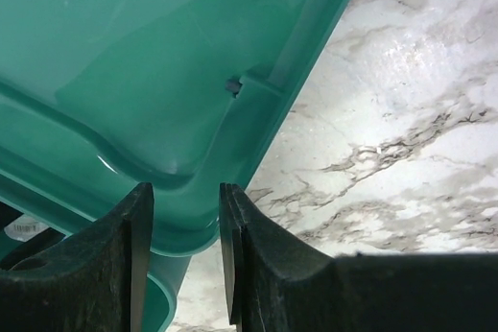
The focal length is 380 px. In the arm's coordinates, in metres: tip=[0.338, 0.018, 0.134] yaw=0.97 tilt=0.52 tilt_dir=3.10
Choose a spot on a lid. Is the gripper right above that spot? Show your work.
Lid: at (87, 54)
Spot straight below the gripper: (201, 163)
Error right in the picture: about -0.057 m
Error up in the picture: about 0.042 m
Picture right, in the arm's axes = (cos(yaw), sin(yaw)) = (cos(0.97), sin(0.97)) = (0.565, 0.825)
Picture up, in the arm's axes = (-sin(yaw), cos(yaw)) = (-0.825, 0.565)
Move = error right * picture right + error up * picture up = -0.057 * (0.565, 0.825) + 0.042 * (-0.825, 0.565) = (-0.067, -0.023) m
Target = tip + move = (0.338, 0.018) + (-0.067, -0.023) = (0.271, -0.005) m
Distance to move = sqrt((-0.067)^2 + (-0.023)^2) = 0.071 m
Lined up (within 0.02 m)? 0.071 >= 0.02, so no
